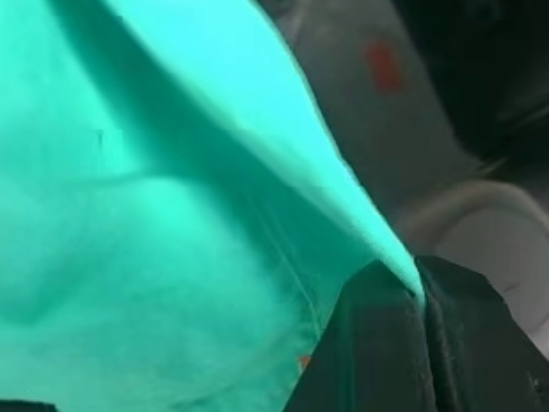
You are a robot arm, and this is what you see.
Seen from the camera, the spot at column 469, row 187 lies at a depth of 0.343 metres.
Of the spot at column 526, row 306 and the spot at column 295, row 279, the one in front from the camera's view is the spot at column 295, row 279.
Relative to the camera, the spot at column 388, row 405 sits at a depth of 0.066 metres.
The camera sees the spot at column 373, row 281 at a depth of 0.084 metres.
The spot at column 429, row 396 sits 0.067 metres from the camera.
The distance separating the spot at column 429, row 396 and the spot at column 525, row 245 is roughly 0.260 metres.
